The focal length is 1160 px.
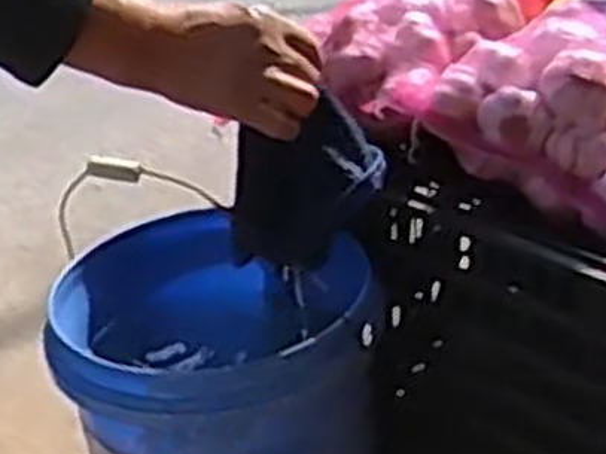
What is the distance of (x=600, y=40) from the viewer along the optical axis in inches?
35.32

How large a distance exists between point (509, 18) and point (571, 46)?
13.5 centimetres

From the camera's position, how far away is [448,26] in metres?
0.995

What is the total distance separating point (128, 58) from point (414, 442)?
41.2cm

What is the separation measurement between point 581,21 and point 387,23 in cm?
15.8

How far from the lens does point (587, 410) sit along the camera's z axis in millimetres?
871

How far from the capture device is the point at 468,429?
3.086 ft

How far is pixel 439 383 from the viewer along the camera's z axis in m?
0.957

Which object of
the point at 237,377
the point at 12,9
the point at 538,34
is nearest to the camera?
the point at 12,9

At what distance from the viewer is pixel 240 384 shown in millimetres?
831

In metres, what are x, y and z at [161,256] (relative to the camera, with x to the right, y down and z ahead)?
(-0.125, 0.026, 1.029)

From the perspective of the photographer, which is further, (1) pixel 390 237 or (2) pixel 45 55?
(1) pixel 390 237

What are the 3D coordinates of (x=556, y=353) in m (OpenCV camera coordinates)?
(0.194, 0.097, 0.884)

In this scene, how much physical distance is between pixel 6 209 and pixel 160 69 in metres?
1.465

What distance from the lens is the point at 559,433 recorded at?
0.891 meters

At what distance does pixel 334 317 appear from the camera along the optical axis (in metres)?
0.868

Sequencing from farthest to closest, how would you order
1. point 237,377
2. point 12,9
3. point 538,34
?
point 538,34 → point 237,377 → point 12,9

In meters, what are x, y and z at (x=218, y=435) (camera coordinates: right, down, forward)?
(-0.062, 0.153, 0.849)

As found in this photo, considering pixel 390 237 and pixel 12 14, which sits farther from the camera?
pixel 390 237

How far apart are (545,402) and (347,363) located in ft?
0.520

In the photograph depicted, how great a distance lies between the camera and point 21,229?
6.724 ft

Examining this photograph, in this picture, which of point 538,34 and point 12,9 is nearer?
point 12,9

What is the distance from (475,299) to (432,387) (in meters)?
0.085
